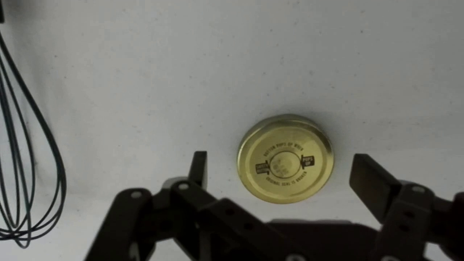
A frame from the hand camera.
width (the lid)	65 mm
